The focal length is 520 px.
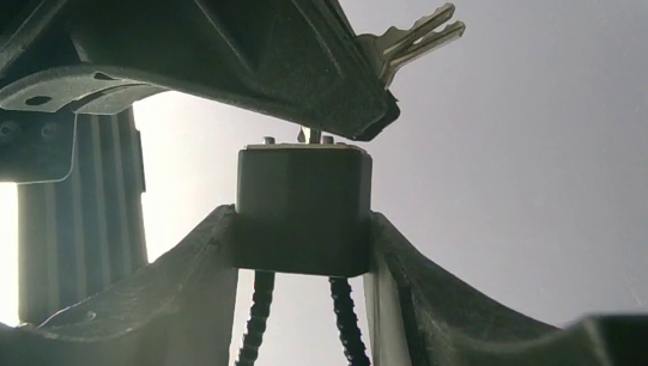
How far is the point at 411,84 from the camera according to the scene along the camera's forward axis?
2.864 ft

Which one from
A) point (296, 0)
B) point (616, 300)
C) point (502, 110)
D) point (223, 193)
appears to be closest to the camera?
point (296, 0)

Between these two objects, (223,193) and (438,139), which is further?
(223,193)

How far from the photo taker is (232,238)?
126mm

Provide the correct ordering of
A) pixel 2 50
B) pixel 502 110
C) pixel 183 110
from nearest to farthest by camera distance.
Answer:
pixel 2 50 → pixel 502 110 → pixel 183 110

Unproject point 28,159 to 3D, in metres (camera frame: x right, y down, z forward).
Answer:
(-0.115, -0.009, 0.197)

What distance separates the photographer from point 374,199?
0.85 meters

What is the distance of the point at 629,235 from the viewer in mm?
708

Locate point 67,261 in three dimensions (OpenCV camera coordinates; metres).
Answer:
(-1.042, 0.318, 2.087)

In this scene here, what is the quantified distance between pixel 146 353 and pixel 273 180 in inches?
2.83

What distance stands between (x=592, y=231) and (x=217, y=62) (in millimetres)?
718

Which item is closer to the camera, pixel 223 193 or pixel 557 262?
pixel 557 262

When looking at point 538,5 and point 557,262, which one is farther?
point 538,5

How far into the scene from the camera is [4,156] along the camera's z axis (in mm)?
189

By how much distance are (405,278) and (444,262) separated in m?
0.72

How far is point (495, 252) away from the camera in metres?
0.77

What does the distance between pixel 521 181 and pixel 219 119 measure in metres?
0.56

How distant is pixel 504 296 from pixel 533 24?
1.400 ft

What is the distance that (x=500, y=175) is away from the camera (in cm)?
78.7

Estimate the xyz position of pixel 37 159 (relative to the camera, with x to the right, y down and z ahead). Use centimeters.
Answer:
(-11.3, -0.9, 20.0)

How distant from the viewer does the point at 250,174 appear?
0.13 m

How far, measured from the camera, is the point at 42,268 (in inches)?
82.68

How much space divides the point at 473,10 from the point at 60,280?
75.50 inches
